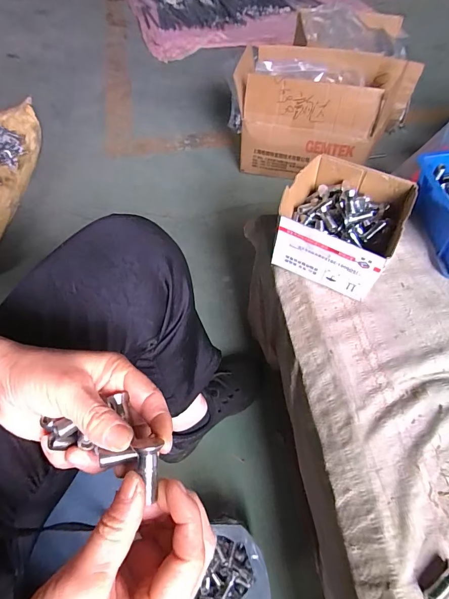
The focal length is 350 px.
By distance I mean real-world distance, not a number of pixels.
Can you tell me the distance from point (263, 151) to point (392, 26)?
68.1 cm

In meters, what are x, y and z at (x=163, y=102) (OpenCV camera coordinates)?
(-0.262, -0.846, 1.516)

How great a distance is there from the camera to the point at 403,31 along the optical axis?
5.671ft

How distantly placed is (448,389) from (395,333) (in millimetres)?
78

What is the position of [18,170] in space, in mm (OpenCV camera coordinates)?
(-646, -403, 1105)

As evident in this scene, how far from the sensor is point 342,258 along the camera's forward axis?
404 mm

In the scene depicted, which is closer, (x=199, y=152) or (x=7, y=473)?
(x=7, y=473)

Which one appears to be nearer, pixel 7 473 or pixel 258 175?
pixel 7 473

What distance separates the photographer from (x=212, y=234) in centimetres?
97.4

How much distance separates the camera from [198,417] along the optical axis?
56.3cm

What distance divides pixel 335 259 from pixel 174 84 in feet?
4.787

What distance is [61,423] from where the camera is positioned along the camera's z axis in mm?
223

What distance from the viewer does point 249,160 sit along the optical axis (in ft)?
3.524

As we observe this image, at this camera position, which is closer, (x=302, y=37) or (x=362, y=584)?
(x=362, y=584)

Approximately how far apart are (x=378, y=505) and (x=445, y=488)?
68 mm

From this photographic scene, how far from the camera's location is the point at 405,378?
0.387 meters

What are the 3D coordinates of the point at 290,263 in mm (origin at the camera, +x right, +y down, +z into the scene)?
(86, -47, 458)

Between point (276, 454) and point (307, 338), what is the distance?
320 millimetres

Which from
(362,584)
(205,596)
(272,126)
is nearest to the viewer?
(362,584)

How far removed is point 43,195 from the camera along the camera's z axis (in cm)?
107.0

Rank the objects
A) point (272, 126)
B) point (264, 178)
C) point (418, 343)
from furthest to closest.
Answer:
point (264, 178)
point (272, 126)
point (418, 343)

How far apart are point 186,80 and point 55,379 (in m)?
1.603

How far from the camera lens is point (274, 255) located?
1.523ft
